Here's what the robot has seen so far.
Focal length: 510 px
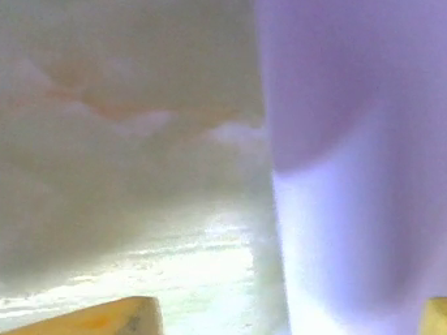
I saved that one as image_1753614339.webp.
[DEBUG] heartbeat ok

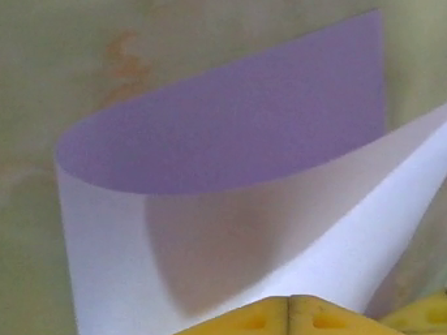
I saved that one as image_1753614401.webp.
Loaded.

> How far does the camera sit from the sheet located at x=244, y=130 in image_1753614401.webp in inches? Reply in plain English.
The distance between the lens and the sheet located at x=244, y=130 in image_1753614401.webp is 4in.
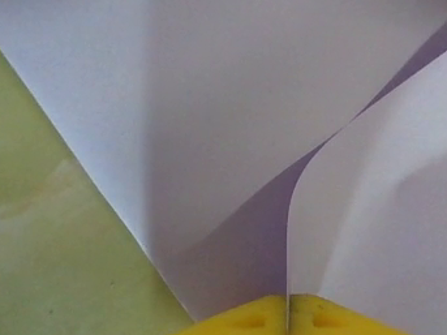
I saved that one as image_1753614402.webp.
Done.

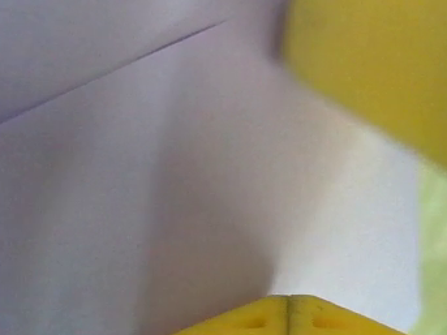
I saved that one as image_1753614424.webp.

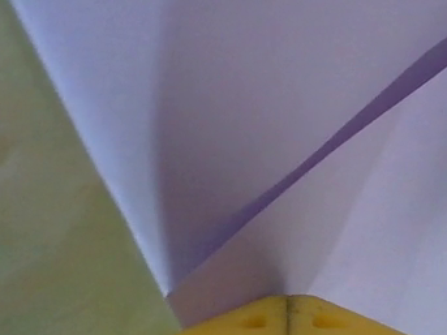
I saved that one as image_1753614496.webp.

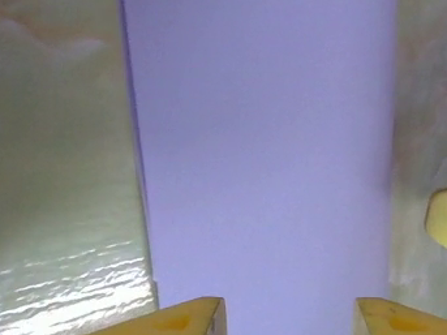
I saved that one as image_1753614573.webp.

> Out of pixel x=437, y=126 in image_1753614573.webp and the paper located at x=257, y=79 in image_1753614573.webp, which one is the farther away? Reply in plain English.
When pixel x=437, y=126 in image_1753614573.webp and the paper located at x=257, y=79 in image_1753614573.webp are compared by camera distance, the farther is pixel x=437, y=126 in image_1753614573.webp.
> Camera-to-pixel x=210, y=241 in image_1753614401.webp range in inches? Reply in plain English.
Measured from the camera, pixel x=210, y=241 in image_1753614401.webp is 4in away.
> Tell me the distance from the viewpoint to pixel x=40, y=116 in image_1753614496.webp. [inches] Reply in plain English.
Measured from the camera, pixel x=40, y=116 in image_1753614496.webp is 3in away.
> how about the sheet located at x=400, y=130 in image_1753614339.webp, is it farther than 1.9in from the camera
yes
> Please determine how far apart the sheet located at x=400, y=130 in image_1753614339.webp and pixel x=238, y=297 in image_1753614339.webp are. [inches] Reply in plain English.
The distance of the sheet located at x=400, y=130 in image_1753614339.webp from pixel x=238, y=297 in image_1753614339.webp is about 2in.
